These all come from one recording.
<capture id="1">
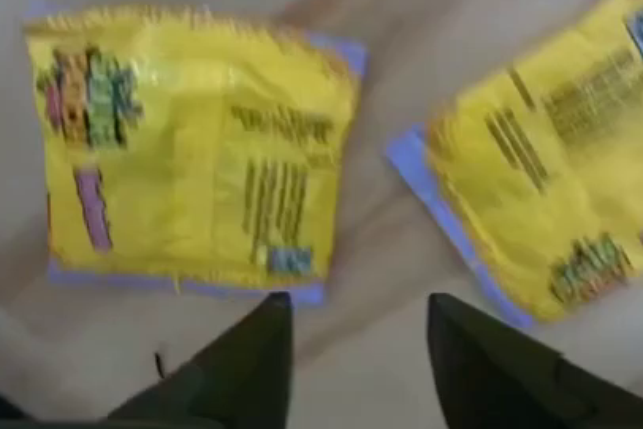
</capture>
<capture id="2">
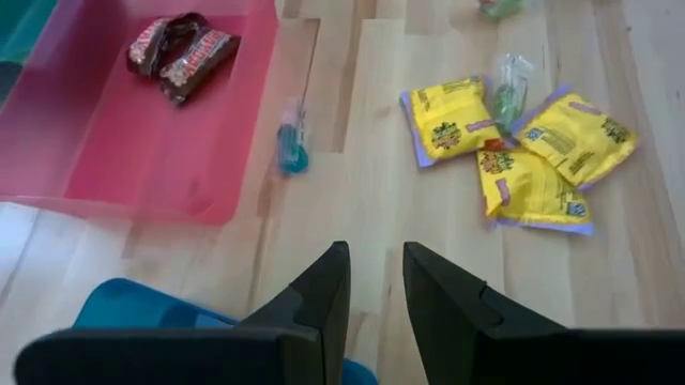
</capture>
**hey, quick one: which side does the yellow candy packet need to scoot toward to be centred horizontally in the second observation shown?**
left

